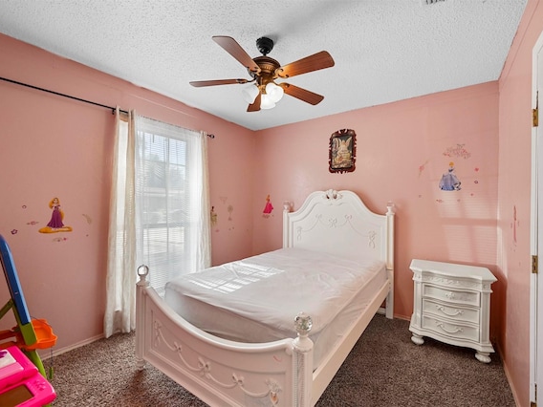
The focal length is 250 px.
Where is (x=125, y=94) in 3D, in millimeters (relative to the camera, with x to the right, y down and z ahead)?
(-1497, -1131, 2640)

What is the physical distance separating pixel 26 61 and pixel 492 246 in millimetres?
4413

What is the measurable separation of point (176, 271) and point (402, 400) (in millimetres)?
2539

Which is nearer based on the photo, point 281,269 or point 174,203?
point 281,269

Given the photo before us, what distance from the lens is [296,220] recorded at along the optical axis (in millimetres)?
3603

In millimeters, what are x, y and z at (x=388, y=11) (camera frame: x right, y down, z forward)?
(761, -1241, 1586)

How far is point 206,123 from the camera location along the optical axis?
11.4 feet

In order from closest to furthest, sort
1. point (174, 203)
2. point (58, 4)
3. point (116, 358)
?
point (58, 4)
point (116, 358)
point (174, 203)

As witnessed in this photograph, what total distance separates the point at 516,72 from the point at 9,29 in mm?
3665

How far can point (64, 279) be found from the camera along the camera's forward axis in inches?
88.5

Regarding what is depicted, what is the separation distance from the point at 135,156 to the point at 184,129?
2.48 ft

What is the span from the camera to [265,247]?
411 centimetres

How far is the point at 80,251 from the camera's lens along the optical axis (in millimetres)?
2344

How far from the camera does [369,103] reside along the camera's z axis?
3031mm

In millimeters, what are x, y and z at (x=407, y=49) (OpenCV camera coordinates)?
(1093, -1236, 1954)

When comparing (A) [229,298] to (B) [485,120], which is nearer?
(A) [229,298]

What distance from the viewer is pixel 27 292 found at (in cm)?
206

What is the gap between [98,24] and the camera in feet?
5.96

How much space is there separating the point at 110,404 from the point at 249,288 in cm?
112

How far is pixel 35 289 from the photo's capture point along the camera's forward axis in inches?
83.0

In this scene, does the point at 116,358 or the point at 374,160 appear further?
the point at 374,160

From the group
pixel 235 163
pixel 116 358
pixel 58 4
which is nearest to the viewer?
pixel 58 4

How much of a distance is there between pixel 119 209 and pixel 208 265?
49.7 inches
